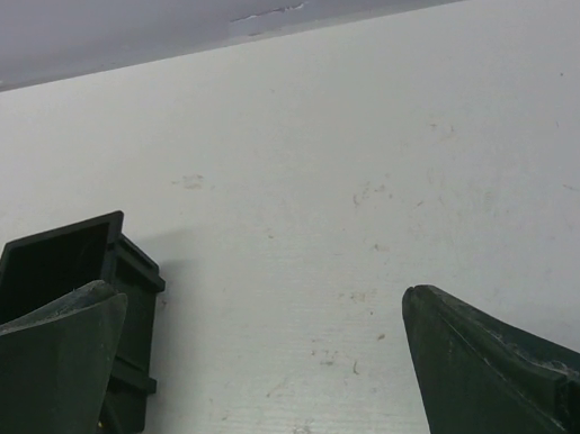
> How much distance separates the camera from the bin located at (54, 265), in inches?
16.8 inches
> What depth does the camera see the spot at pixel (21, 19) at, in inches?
26.0 inches
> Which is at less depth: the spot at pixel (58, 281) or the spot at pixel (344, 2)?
The spot at pixel (58, 281)
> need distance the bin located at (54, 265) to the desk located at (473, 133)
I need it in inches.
15.0 inches
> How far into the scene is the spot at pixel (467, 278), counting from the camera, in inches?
13.8 inches
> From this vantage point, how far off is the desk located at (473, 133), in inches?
16.4 inches
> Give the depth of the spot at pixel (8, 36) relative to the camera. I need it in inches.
27.1 inches
